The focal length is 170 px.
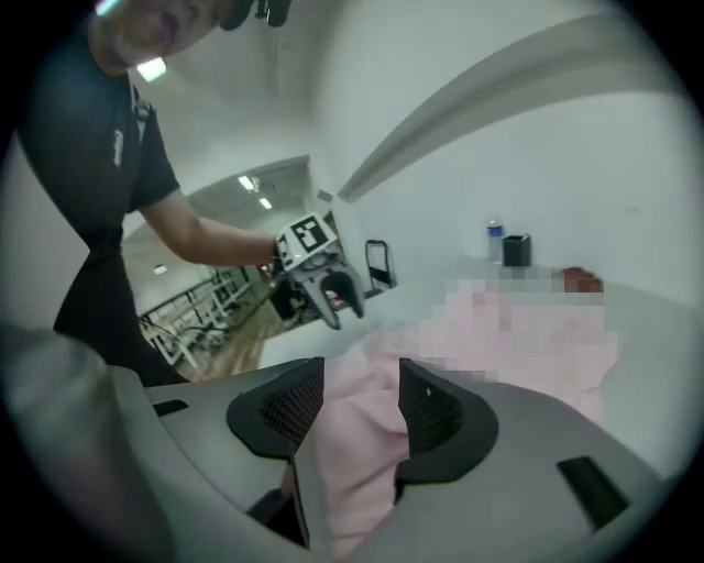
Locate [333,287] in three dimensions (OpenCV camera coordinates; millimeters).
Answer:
(-48, 16, 330)

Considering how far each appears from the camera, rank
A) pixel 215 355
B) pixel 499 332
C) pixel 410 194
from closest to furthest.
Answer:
1. pixel 499 332
2. pixel 410 194
3. pixel 215 355

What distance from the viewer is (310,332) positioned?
527mm

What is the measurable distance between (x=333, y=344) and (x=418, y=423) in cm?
40.1

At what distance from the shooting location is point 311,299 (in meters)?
0.271

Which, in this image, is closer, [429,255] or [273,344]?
[273,344]

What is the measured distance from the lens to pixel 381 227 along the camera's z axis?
61.49 inches

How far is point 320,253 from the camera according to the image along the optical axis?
0.283 metres

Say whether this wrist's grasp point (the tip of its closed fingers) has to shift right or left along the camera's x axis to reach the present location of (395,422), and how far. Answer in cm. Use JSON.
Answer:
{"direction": "right", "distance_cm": 6.2}

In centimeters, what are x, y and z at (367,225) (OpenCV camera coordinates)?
(11.2, -60.8, 182.4)

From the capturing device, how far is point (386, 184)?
1.208 meters

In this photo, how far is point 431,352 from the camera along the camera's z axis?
0.287 metres

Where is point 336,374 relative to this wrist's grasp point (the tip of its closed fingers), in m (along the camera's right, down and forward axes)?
(-0.039, 0.146, 0.214)

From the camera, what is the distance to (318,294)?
0.276m

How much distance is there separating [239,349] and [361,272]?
2065 mm

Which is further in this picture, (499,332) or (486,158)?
(486,158)

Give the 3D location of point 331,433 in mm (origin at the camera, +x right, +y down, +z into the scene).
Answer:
(-40, 236, 199)

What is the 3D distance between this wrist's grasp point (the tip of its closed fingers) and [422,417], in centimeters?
5.9

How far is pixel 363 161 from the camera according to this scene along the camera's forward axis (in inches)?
44.05

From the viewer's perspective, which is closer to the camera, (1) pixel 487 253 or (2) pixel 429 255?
(1) pixel 487 253

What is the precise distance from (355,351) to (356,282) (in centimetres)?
17.3

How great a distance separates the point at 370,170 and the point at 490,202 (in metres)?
1.066

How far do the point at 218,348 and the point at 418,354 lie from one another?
123.65 inches

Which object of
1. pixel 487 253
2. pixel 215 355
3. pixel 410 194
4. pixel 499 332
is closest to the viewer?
pixel 499 332

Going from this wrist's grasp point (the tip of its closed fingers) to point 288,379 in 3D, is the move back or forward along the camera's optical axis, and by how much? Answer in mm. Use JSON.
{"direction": "back", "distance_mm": 39}

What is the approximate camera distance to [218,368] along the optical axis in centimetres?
161.9

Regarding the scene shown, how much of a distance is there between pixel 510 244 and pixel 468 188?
1.095ft
